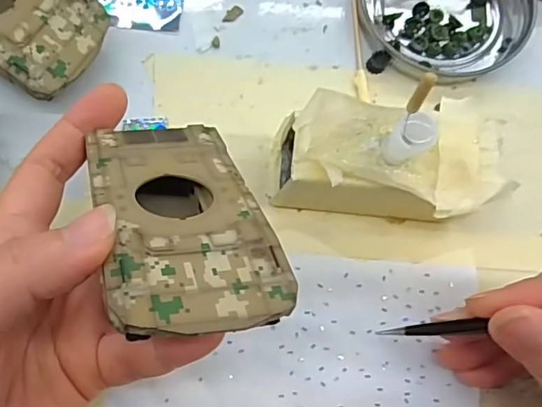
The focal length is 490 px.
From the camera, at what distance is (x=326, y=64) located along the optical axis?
0.840 feet

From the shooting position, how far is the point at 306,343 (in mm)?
209

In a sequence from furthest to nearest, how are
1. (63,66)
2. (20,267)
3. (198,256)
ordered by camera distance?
(63,66) > (198,256) > (20,267)

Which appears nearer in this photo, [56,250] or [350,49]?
[56,250]

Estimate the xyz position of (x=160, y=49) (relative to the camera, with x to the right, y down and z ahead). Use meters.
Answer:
(-0.054, -0.072, 0.241)

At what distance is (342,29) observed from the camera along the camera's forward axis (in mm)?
263

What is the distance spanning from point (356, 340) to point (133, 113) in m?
0.14

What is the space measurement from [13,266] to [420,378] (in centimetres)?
17.3

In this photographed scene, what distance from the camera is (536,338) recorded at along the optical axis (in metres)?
0.18

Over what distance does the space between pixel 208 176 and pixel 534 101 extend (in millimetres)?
178

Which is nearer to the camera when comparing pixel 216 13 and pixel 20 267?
pixel 20 267

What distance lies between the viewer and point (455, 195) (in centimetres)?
20.7

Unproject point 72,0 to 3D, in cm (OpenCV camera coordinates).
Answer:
(-8.7, -8.8, 21.4)

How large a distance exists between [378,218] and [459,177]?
3.8cm

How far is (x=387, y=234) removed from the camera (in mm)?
234

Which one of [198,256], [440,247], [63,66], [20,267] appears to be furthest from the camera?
[440,247]

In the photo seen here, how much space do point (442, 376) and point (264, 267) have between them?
12.3cm

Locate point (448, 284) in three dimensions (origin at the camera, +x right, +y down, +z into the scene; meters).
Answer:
(0.073, 0.037, 0.230)

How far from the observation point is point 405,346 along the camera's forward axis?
0.22 meters

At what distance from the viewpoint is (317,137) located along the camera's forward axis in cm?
20.1

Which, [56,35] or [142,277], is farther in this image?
[56,35]

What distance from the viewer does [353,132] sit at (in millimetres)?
208

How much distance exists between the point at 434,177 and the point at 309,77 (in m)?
0.08
